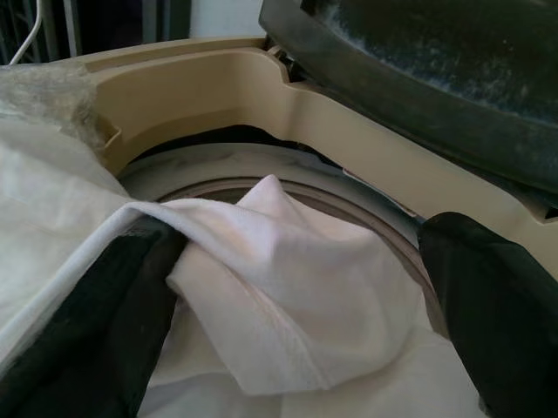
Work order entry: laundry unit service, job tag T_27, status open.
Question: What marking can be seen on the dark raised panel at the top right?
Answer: It has pale, whitish speckles and smudges.

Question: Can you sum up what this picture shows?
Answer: Dark gripper fingers are positioned around white fabric at the opening of what looks like a top-loading washing machine with its lid raised.

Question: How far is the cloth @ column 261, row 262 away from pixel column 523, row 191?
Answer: Estimated: 329 mm.

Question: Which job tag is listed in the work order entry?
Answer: The job tag is T_27.

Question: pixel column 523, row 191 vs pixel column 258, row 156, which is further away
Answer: Pixel column 258, row 156 is the farther one.

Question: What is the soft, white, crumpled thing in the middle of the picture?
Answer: It is a piece of fabric.

